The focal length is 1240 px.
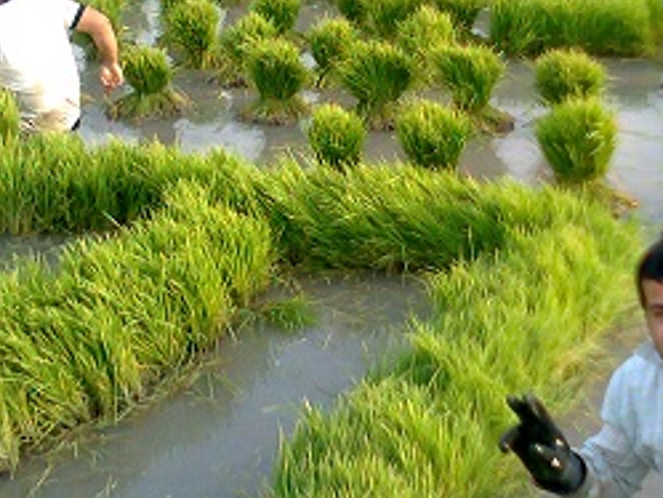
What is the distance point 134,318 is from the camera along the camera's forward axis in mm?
3857

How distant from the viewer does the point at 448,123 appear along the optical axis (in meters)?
4.89

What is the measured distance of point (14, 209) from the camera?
16.4 feet

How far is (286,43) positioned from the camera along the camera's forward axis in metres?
6.08

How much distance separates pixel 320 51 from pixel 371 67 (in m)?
0.57

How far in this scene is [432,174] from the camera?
4.57m

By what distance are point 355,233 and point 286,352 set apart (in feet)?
1.88

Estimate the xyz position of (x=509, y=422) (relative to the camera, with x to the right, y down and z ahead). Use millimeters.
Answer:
(476, 459, 3331)

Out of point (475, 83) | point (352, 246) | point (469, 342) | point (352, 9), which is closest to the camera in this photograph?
point (469, 342)

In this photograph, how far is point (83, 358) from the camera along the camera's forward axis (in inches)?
146

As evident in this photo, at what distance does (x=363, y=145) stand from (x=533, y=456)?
3.10 m

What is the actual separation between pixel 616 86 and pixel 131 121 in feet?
7.97

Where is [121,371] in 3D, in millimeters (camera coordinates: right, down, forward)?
(-612, 354, 3761)

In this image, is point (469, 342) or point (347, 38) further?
point (347, 38)

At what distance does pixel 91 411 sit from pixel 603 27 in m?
3.78

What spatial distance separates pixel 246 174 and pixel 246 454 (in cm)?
139

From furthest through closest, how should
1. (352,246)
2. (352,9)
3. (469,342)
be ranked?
(352,9)
(352,246)
(469,342)

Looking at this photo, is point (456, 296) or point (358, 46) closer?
point (456, 296)

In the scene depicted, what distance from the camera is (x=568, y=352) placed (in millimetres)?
3695

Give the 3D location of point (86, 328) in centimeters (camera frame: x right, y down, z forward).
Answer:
(-72, 23, 377)

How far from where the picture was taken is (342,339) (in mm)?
4108

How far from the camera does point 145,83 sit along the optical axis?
6.24 meters

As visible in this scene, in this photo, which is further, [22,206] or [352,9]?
[352,9]
